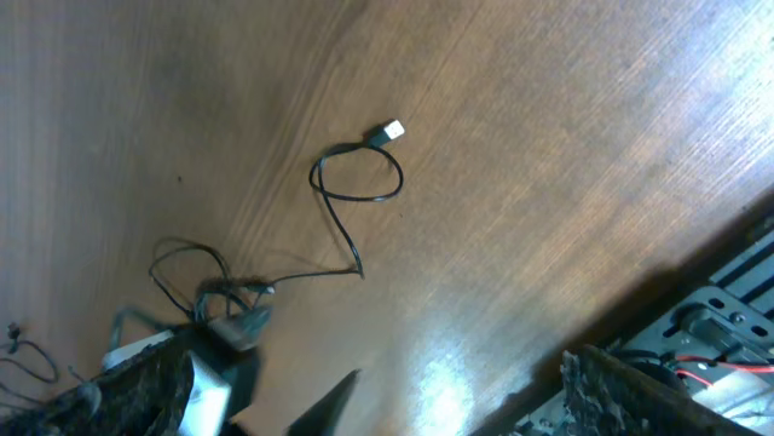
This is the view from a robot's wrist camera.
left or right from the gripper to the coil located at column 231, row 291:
left
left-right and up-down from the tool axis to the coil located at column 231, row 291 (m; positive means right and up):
-0.183, -0.202
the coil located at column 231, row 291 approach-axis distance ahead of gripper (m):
0.315
